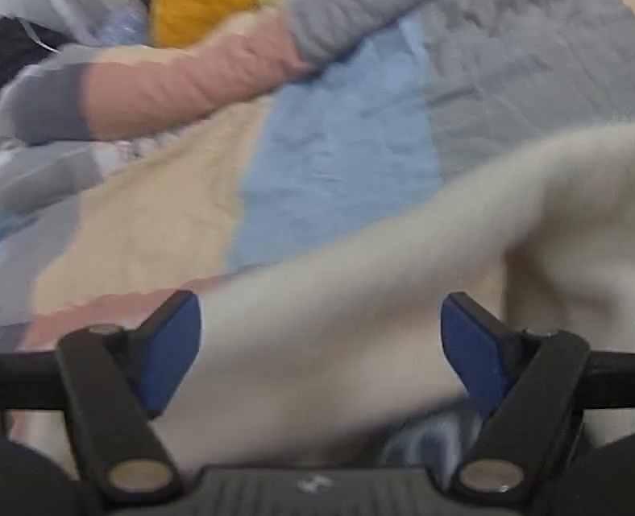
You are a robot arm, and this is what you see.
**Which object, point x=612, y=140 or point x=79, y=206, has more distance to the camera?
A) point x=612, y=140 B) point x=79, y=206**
B)

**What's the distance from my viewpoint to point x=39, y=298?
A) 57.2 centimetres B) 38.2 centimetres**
A)

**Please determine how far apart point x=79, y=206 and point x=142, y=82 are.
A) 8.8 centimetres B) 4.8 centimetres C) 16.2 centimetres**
C)

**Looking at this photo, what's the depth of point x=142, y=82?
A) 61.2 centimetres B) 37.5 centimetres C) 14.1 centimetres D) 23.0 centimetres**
A)

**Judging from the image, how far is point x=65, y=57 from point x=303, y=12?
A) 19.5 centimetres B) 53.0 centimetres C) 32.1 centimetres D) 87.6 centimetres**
C)

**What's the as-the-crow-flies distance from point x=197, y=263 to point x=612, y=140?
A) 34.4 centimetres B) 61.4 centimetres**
A)

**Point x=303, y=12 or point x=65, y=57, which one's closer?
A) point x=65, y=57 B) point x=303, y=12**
B)

